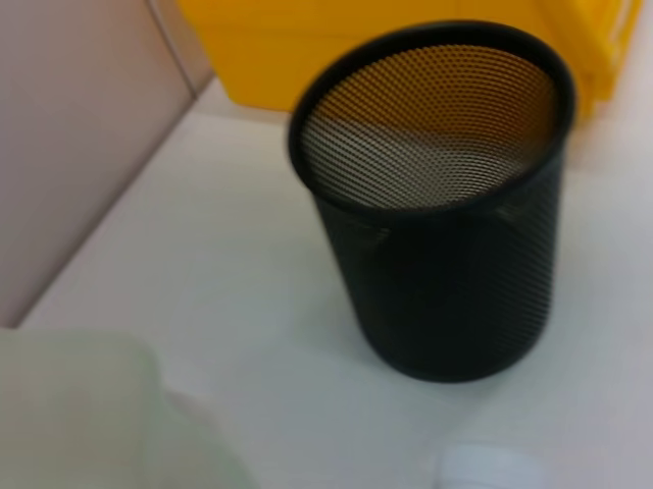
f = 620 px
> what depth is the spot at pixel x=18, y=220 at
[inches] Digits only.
11.9
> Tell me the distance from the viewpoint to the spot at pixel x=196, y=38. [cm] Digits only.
38.8
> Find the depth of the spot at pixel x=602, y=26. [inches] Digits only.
9.8
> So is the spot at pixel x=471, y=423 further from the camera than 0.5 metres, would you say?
No.
